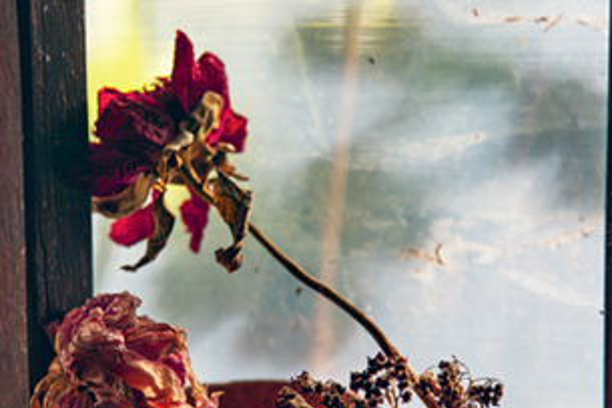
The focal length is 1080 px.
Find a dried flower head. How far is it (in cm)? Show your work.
Location: (169, 155)
Opposite edges: (149, 262), (185, 35)
Span in pixels = √((185 - 149)² + (262 - 35)²) = 230 px
Actual span ≈ 8.4 cm
Distance from the camera = focal length · actual span / span in pixels = 1080 · 8.4 / 230 = 39.4 cm
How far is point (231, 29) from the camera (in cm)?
44.7
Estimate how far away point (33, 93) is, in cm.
39.9
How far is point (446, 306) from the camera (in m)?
0.455
